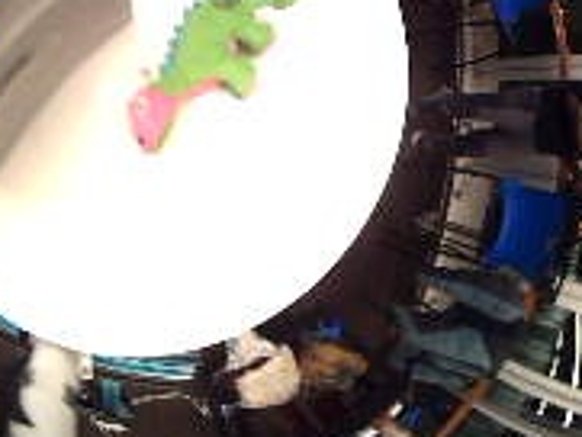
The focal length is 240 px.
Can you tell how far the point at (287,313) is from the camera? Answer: I'd estimate 1.505 m.
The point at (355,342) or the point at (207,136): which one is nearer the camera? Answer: The point at (207,136) is in front.
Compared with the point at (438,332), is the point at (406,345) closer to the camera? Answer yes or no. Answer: No
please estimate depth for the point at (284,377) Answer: 1.192 m from the camera.
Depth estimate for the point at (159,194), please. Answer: It's about 0.317 m away.
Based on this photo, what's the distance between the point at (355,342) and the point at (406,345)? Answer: Looks like 0.394 m.
